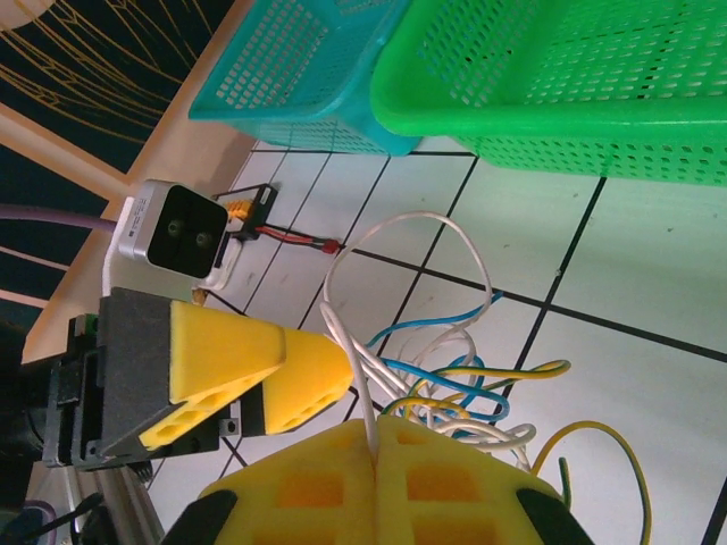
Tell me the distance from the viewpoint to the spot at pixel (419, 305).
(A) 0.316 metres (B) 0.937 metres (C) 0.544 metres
A
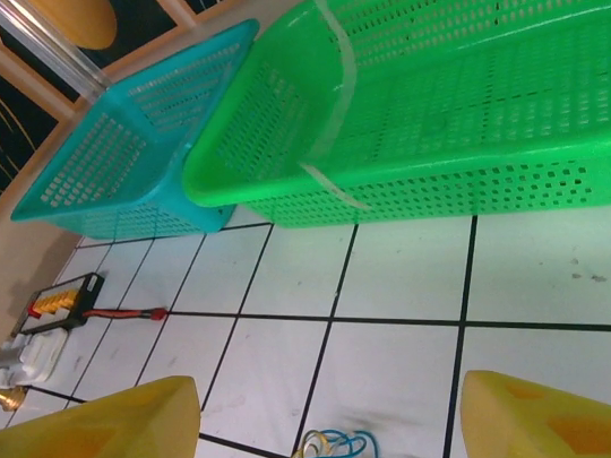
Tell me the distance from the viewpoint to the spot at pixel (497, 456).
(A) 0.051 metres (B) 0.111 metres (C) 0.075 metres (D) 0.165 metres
C
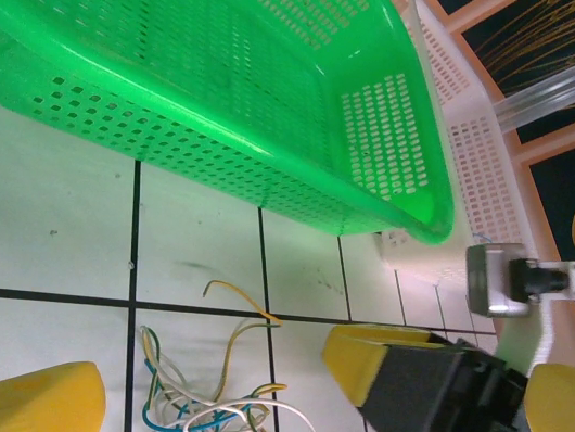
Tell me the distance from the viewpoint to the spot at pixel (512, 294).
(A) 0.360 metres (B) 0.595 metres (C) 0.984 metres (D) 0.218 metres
D
